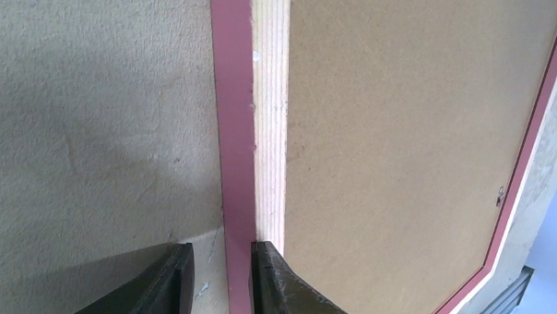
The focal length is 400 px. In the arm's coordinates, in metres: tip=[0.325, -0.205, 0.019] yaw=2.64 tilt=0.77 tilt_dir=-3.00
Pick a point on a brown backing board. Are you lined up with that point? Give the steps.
Brown backing board: pixel (422, 33)
Spot straight below the gripper: (204, 236)
Error right in the picture ≈ 0.122 m
Error up in the picture ≈ 0.074 m
Picture right, in the arm's axes = (cos(yaw), sin(yaw)) = (cos(2.64), sin(2.64)) = (-0.877, 0.481)
Picture up, in the arm's axes = (-sin(yaw), cos(yaw)) = (-0.481, -0.877)
Move = error right * picture right + error up * picture up = 0.122 * (-0.877, 0.481) + 0.074 * (-0.481, -0.877) = (-0.143, -0.006) m
New position = tip + move = (0.325, -0.205) + (-0.143, -0.006) = (0.182, -0.211) m
Distance to move = sqrt((-0.143)^2 + (-0.006)^2) = 0.143 m
Lined up (within 0.02 m)? 0.143 >= 0.02, so no
